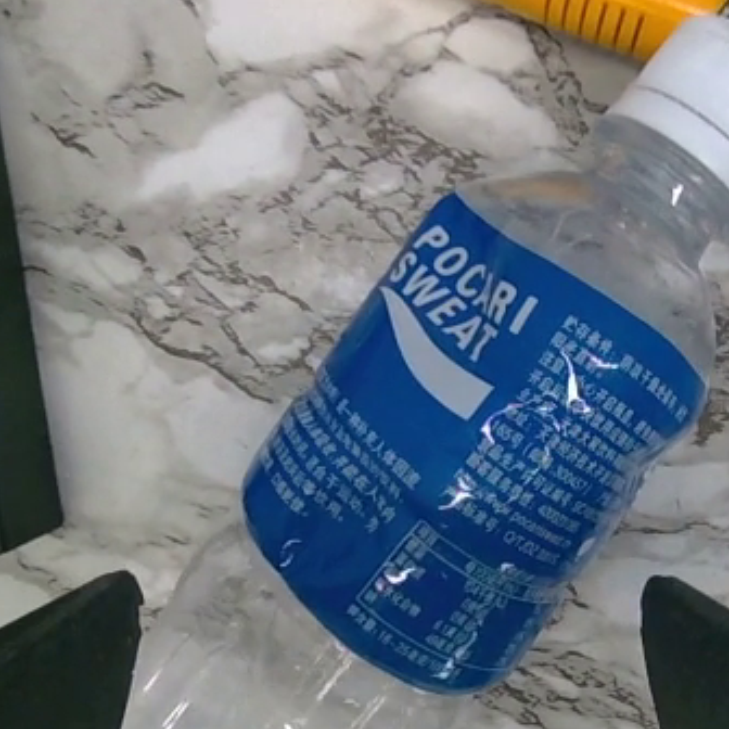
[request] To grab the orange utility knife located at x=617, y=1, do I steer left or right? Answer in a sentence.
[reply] With respect to the fingers, the orange utility knife located at x=617, y=1 is located on the right.
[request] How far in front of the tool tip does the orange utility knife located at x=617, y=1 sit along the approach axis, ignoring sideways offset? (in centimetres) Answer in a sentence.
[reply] The orange utility knife located at x=617, y=1 lies ahead of the gripper tips, along the gripper axis, by 8.3 centimetres.
